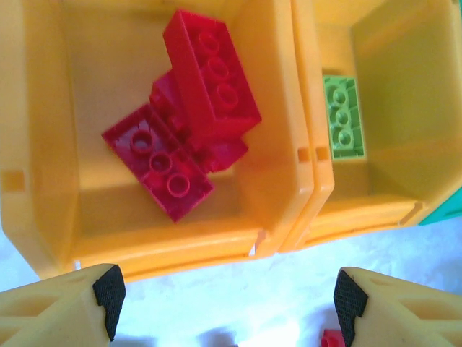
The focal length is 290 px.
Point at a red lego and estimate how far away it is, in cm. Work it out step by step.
Location: (140, 139)
Endpoints: (124, 118), (194, 206)
Apparent size = sqrt((194 - 124)^2 + (206 - 118)^2) = 112 px
True size: about 6.3 cm
Distance = focal length * true size / apparent size = 290 * 6.3 / 112 = 16.3 cm
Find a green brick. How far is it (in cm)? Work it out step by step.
Location: (343, 113)
Endpoints: (340, 76), (348, 158)
Apparent size = sqrt((348 - 340)^2 + (158 - 76)^2) = 82 px
True size: about 6.5 cm
Distance = focal length * true size / apparent size = 290 * 6.5 / 82 = 23.0 cm
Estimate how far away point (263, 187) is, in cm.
15.8
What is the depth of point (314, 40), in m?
0.135
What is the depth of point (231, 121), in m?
0.134
